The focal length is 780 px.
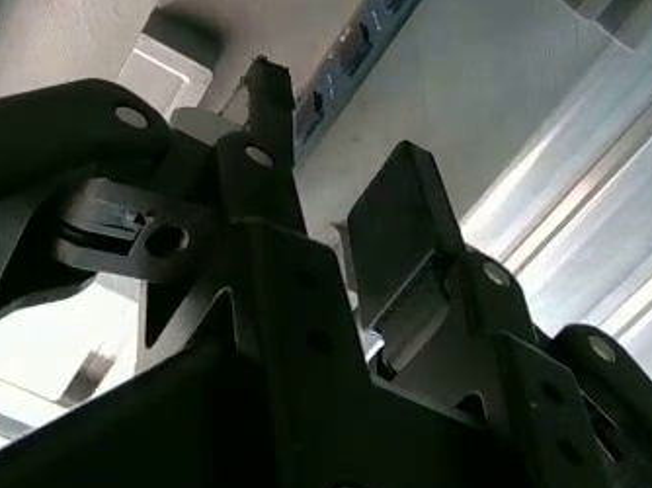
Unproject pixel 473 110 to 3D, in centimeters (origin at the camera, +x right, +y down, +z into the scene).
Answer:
(3.4, -3.1, 18.0)

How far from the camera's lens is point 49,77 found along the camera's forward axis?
169mm

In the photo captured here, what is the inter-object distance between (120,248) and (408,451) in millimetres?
50

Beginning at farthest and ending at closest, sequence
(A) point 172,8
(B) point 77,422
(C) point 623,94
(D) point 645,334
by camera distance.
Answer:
(D) point 645,334 → (C) point 623,94 → (A) point 172,8 → (B) point 77,422

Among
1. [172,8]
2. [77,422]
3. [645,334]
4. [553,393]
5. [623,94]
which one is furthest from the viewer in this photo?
[645,334]

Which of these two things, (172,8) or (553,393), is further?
(172,8)

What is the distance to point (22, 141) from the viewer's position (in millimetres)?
95

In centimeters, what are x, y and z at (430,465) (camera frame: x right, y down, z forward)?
(1.1, 2.4, 8.5)

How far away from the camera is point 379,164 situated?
0.613ft

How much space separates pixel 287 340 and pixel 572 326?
0.065 m

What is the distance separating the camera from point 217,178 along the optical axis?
0.365 ft

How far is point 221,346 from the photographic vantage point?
0.287 feet

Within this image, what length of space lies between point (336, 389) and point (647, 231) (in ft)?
0.498

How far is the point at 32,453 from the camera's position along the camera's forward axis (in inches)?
2.59

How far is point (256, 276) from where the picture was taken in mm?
89

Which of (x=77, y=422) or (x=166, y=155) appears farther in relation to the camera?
(x=166, y=155)

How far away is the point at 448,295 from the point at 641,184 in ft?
0.332

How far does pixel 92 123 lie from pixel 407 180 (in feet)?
0.204

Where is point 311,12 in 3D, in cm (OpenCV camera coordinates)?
(-0.3, -5.0, 16.4)

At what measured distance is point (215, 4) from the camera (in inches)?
6.39

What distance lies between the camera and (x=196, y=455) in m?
0.074

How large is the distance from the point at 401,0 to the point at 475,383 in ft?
0.247

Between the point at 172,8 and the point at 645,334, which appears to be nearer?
the point at 172,8
